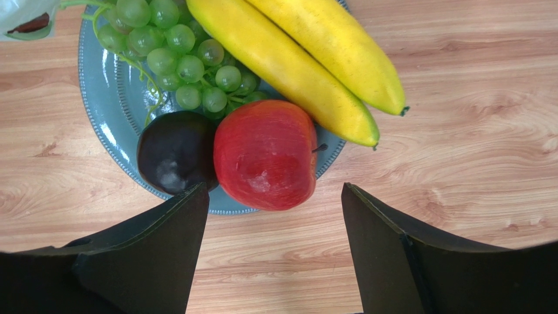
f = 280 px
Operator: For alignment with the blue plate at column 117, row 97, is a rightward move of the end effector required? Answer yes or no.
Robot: no
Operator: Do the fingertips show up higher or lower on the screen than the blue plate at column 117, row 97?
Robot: In the photo, the fingertips appear lower than the blue plate at column 117, row 97.
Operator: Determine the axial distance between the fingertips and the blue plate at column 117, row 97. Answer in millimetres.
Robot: 98mm forward.
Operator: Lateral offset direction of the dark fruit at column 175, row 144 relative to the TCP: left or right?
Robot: The answer is left.
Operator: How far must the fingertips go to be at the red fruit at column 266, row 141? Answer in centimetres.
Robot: Distance is 3.2cm.
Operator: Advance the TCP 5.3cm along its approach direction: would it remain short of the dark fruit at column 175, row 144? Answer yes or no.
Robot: no
